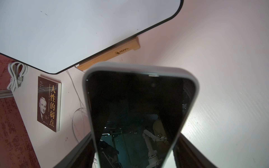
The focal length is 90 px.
depth to the surface at (x=210, y=57) ... 8 inches.
depth to the surface at (x=102, y=47) ... 9 inches.
depth to the surface at (x=47, y=12) ... 6 inches.
